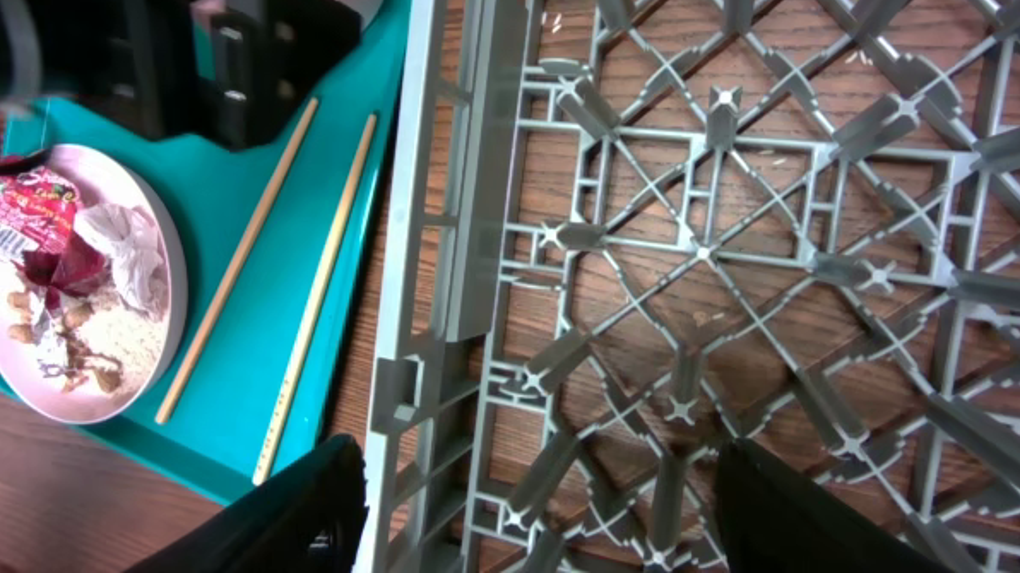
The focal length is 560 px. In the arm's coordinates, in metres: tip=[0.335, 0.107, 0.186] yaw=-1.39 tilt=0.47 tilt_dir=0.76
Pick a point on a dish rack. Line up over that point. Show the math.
Dish rack: pixel (716, 250)
Spot straight below the gripper: (643, 320)
Offset right in the picture ≈ 0.034 m
Offset up in the picture ≈ 0.034 m
Picture right, in the arm's axes = (cos(yaw), sin(yaw)) = (cos(-1.39), sin(-1.39)) = (0.180, -0.984)
Picture up, in the arm's axes = (-sin(yaw), cos(yaw)) = (0.984, 0.180)
Move = offset right · picture right + offset up · picture up = 0.034 · (0.180, -0.984) + 0.034 · (0.984, 0.180) = (0.040, -0.027) m
Goal = tip + move = (0.335, 0.107) + (0.040, -0.027) = (0.375, 0.080) m
Distance to move = √(0.040² + (-0.027)²) = 0.048 m
Lined up before the move (within 0.02 m)? 0.048 ≥ 0.02, so no
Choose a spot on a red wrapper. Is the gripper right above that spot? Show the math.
Red wrapper: pixel (38, 214)
Spot straight below the gripper: (643, 320)
Offset right in the picture ≈ -0.395 m
Offset up in the picture ≈ 0.055 m
Picture right, in the arm's axes = (cos(yaw), sin(yaw)) = (cos(-1.39), sin(-1.39)) = (0.180, -0.984)
Picture up, in the arm's axes = (-sin(yaw), cos(yaw)) = (0.984, 0.180)
Move = offset right · picture right + offset up · picture up = -0.395 · (0.180, -0.984) + 0.055 · (0.984, 0.180) = (-0.017, 0.399) m
Goal = tip + move = (0.335, 0.107) + (-0.017, 0.399) = (0.318, 0.506) m
Distance to move = √((-0.017)² + 0.399²) = 0.399 m
Lined up (within 0.02 m)? 0.399 ≥ 0.02, so no
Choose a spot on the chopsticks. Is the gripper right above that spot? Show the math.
Chopsticks: pixel (245, 250)
Spot straight below the gripper: (643, 320)
Offset right in the picture ≈ -0.244 m
Offset up in the picture ≈ 0.032 m
Picture right, in the arm's axes = (cos(yaw), sin(yaw)) = (cos(-1.39), sin(-1.39)) = (0.180, -0.984)
Picture up, in the arm's axes = (-sin(yaw), cos(yaw)) = (0.984, 0.180)
Move = offset right · picture right + offset up · picture up = -0.244 · (0.180, -0.984) + 0.032 · (0.984, 0.180) = (-0.012, 0.246) m
Goal = tip + move = (0.335, 0.107) + (-0.012, 0.246) = (0.323, 0.353) m
Distance to move = √((-0.012)² + 0.246²) = 0.246 m
Lined up (within 0.02 m)? 0.246 ≥ 0.02, so no
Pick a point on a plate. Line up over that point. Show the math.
Plate: pixel (151, 230)
Spot straight below the gripper: (643, 320)
Offset right in the picture ≈ -0.307 m
Offset up in the picture ≈ 0.045 m
Picture right, in the arm's axes = (cos(yaw), sin(yaw)) = (cos(-1.39), sin(-1.39)) = (0.180, -0.984)
Picture up, in the arm's axes = (-sin(yaw), cos(yaw)) = (0.984, 0.180)
Move = offset right · picture right + offset up · picture up = -0.307 · (0.180, -0.984) + 0.045 · (0.984, 0.180) = (-0.011, 0.310) m
Goal = tip + move = (0.335, 0.107) + (-0.011, 0.310) = (0.324, 0.417) m
Distance to move = √((-0.011)² + 0.310²) = 0.310 m
Lined up before the move (within 0.02 m)? 0.310 ≥ 0.02, so no
